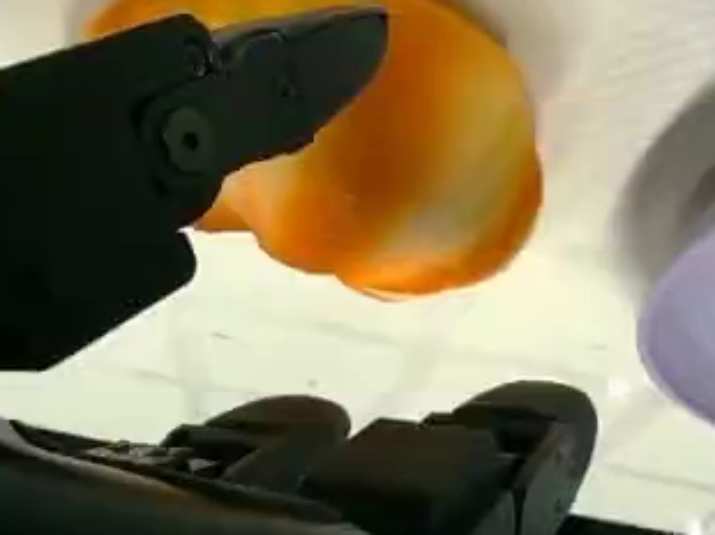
Seen from the camera, of point <490, 130> and point <277, 351> the further one is point <277, 351>.
Seen from the camera, of point <462, 312> and point <543, 68> the further one is point <462, 312>.
Seen from the camera, of point <520, 77> and point <709, 314> the further one is point <709, 314>.
